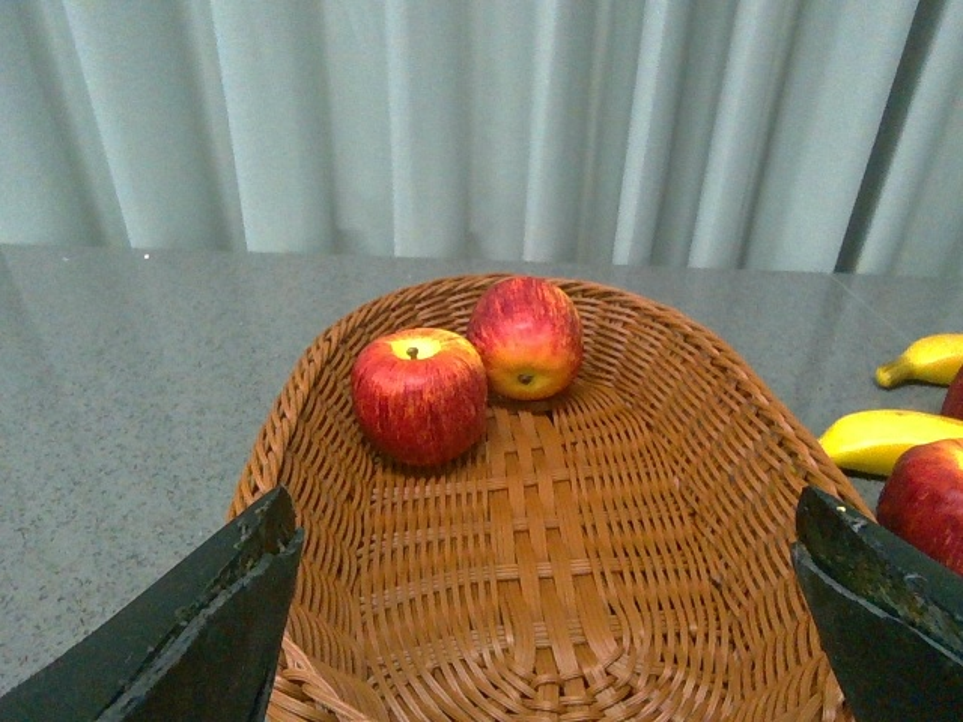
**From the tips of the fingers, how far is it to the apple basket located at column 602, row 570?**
approx 18.3cm

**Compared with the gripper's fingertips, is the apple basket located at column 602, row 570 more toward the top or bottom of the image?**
bottom

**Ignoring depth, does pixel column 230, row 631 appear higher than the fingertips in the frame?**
no

